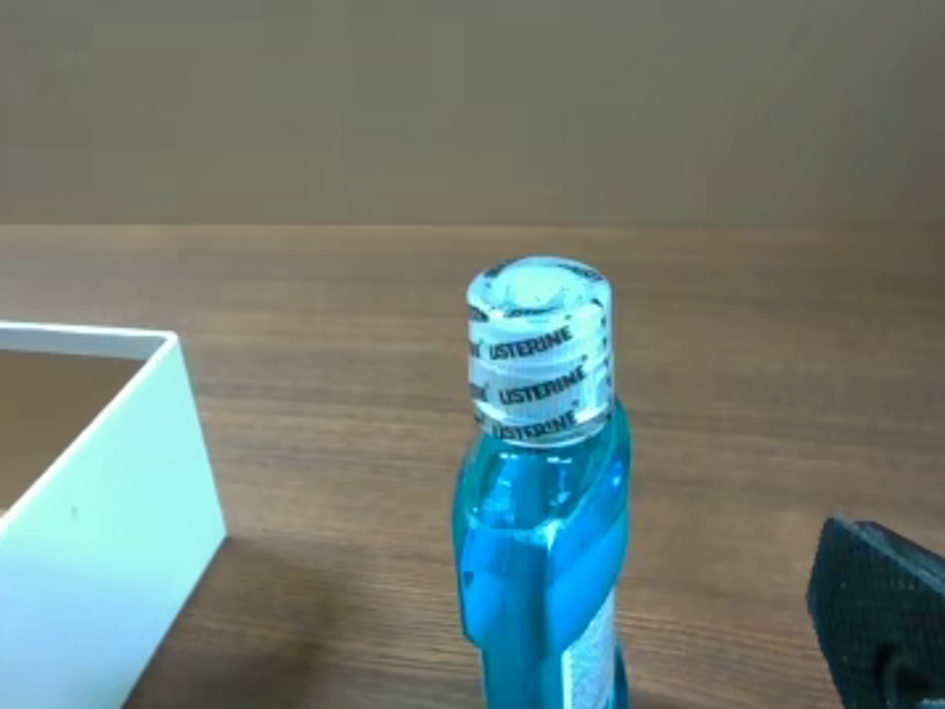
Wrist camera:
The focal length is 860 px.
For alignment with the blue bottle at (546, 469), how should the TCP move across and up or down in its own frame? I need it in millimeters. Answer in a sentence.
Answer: To center the blue bottle at (546, 469) on the tool axis, the gripper moves 25 millimeters to the right and 45 millimeters down.
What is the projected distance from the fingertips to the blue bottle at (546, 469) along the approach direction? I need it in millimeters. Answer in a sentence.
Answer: Counting only the direction the gripper points, the blue bottle at (546, 469) is ahead of the jaw tips by 70 millimeters.
